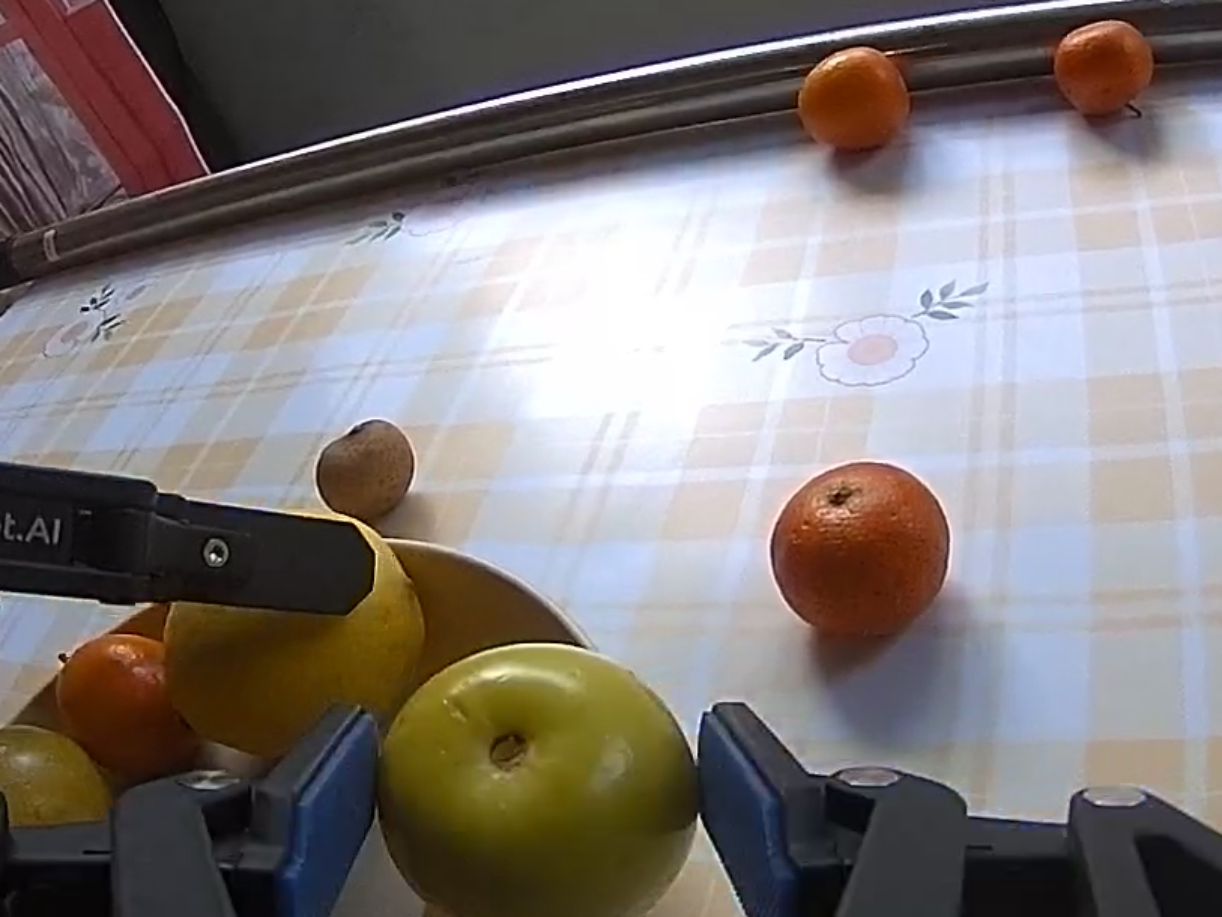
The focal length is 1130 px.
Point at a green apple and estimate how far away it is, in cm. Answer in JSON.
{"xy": [538, 789], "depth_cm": 12.7}
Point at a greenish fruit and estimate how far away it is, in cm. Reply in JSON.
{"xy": [29, 777], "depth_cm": 23.1}
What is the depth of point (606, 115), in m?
0.433
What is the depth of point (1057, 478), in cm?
23.2
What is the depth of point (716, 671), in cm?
23.5
